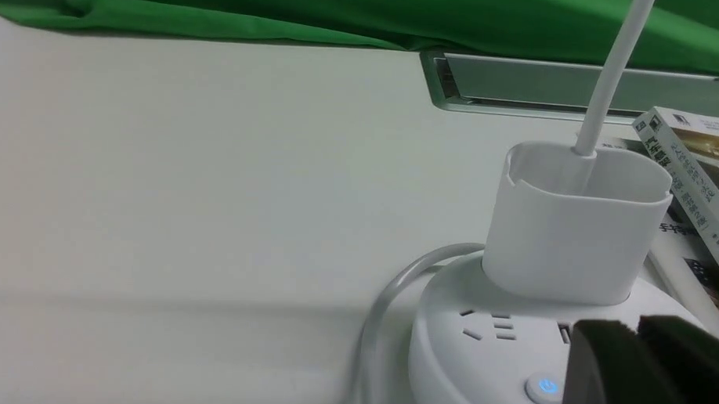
Operator: How far off is the blue button at pixel [547, 388] from whoever took this picture?
(A) 15.2 inches (B) 10.7 inches
Robot: B
Operator: the depth at pixel [562, 214]?
(A) 11.4 inches (B) 19.1 inches
Robot: A
Operator: How far is pixel [386, 1] beyond pixel [652, 214] as seen from the camera?
(A) 8.8 inches (B) 12.4 inches
Robot: B
Operator: Guess how far pixel [695, 297] is from the lens.
(A) 14.2 inches (B) 75.6 inches (C) 24.8 inches (D) 43.3 inches
Robot: A
Operator: More than 25 inches between the camera and pixel [298, 338]?
(A) No (B) Yes
Robot: A
Operator: How much is the distance from pixel [151, 27] to the blue button at pixel [547, 388]?
(A) 17.9 inches (B) 36.5 inches
Robot: A
Operator: What's the distance from my viewpoint to pixel [151, 27]?
(A) 37.5 inches (B) 23.2 inches
Robot: B
